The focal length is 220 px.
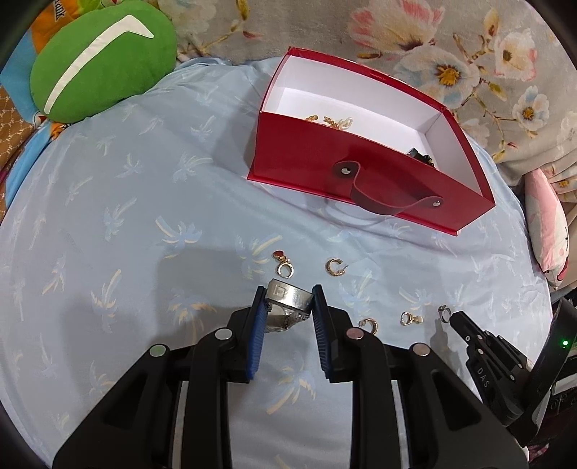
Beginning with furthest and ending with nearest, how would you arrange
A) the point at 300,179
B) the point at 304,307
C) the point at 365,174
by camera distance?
the point at 300,179 → the point at 365,174 → the point at 304,307

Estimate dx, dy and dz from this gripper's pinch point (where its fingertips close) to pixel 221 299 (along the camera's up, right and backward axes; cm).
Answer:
(-2.1, -5.6, -4.5)

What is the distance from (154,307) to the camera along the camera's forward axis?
15.7 centimetres

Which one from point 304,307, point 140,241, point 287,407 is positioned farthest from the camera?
point 140,241

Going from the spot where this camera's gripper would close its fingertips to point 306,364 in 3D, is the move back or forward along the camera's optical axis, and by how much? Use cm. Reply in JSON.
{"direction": "forward", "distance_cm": 3.2}

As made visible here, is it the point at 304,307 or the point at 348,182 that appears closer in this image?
the point at 304,307

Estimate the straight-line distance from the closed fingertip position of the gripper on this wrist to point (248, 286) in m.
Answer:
0.067

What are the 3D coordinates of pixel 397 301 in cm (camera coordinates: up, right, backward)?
(-7.1, 11.6, -20.8)

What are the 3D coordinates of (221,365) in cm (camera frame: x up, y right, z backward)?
(-4.3, -2.2, -6.1)

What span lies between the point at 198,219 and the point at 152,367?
17.2 cm

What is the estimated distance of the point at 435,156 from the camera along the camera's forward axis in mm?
352

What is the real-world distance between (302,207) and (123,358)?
0.233 meters

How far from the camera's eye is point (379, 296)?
0.207 meters

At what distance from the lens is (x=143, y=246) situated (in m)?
0.181

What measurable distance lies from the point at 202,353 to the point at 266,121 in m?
0.181

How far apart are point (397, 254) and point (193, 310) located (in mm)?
222

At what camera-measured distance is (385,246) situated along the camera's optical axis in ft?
0.779

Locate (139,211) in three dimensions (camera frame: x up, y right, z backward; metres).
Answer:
(0.024, -0.158, -0.196)

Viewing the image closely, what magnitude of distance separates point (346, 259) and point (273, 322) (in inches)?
4.67

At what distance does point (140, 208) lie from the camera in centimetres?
19.8

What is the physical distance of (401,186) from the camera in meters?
0.222

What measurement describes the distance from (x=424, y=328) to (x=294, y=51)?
447 millimetres

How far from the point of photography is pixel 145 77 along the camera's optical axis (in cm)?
31.1

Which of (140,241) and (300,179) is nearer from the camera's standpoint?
(140,241)

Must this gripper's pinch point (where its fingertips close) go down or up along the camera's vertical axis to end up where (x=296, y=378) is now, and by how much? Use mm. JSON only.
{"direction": "down", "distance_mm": 84}

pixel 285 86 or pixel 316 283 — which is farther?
pixel 285 86

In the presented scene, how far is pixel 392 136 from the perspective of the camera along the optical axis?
349mm
